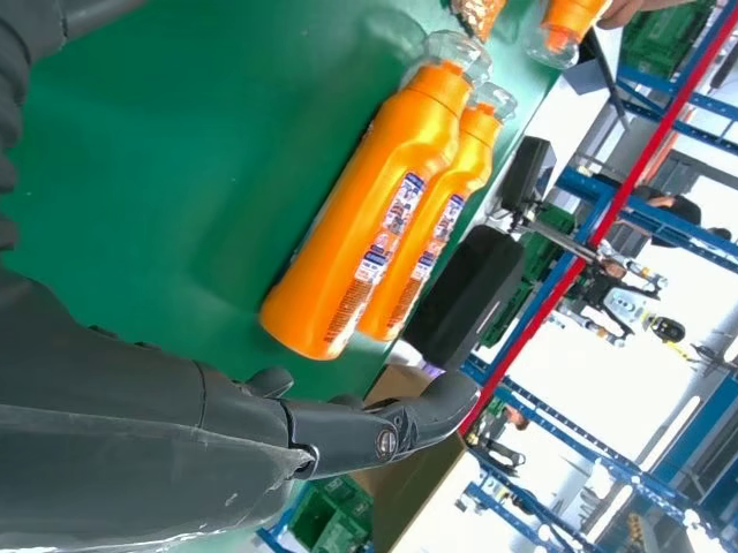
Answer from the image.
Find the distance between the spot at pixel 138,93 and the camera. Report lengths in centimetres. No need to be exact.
25 cm
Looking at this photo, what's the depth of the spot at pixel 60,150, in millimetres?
229 mm
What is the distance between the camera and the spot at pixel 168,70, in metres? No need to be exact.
0.25 m
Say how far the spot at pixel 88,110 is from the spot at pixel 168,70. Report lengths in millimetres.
46 mm
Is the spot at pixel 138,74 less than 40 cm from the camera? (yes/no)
yes
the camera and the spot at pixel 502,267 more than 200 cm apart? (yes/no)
no
